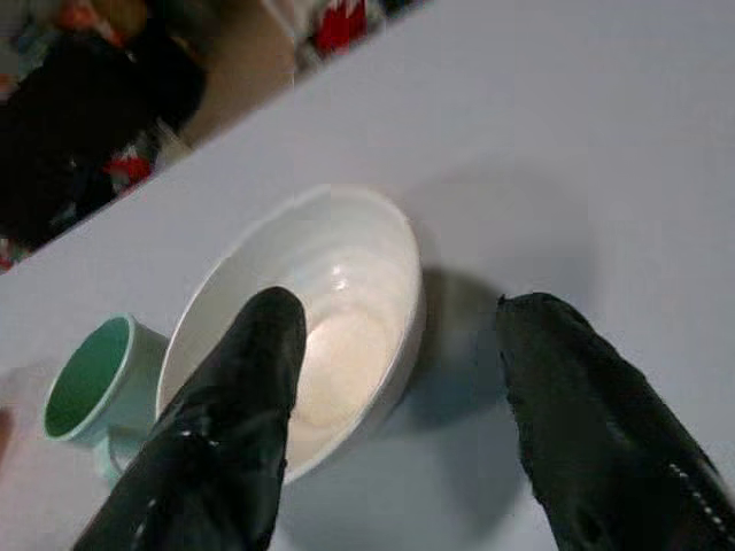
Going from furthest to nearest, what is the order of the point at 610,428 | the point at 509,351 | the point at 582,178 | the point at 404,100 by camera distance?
the point at 404,100
the point at 582,178
the point at 509,351
the point at 610,428

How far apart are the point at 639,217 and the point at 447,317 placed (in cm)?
10.7

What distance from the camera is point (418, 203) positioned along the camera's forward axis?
316mm

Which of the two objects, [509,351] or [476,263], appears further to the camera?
[476,263]

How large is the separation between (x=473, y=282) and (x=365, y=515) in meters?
0.131

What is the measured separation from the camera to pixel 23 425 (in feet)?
1.594

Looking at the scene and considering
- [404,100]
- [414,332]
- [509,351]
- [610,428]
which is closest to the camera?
[610,428]

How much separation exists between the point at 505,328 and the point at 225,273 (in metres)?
0.218

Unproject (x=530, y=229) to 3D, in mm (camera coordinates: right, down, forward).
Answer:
(91, -23, 260)

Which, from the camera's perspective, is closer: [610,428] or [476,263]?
[610,428]

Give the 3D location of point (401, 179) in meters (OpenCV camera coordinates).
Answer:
(0.026, -0.066, 0.343)

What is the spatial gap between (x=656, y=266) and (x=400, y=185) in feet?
0.581

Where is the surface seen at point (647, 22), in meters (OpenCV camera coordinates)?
(0.177, -0.156, 0.293)

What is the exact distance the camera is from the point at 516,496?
0.193 meters

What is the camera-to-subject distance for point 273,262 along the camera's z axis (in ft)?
0.986

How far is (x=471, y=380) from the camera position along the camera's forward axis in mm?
231

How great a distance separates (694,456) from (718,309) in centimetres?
15.9

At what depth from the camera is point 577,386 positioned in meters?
0.068

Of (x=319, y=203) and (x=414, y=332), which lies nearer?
(x=414, y=332)

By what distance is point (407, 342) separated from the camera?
0.187m

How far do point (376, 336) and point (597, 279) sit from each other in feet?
0.398

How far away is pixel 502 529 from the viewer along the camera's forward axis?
189mm

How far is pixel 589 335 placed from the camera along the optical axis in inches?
2.96
